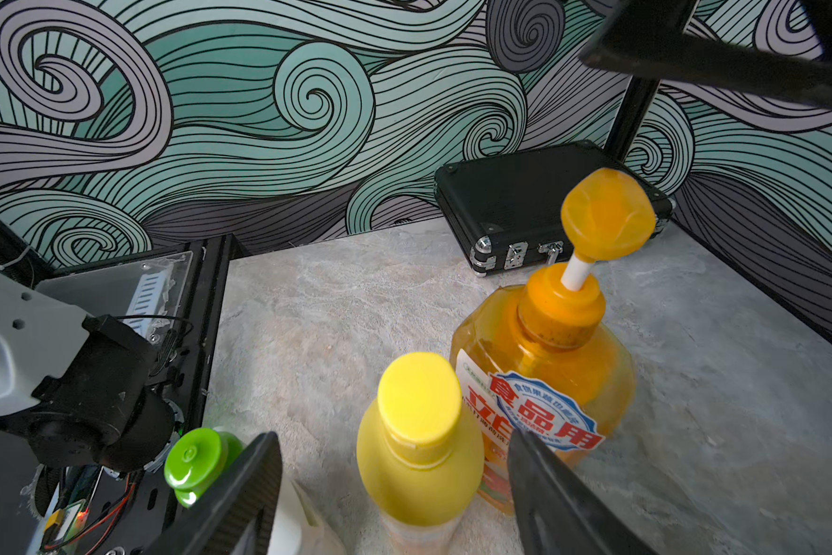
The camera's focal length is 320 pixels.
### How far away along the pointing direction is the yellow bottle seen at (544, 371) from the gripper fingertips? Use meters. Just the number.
0.052

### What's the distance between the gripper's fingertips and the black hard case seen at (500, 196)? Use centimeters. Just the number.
44.4

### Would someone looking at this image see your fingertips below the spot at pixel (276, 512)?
no

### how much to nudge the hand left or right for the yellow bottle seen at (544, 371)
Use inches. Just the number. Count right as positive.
+2.9

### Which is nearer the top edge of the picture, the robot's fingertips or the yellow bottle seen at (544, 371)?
the yellow bottle seen at (544, 371)

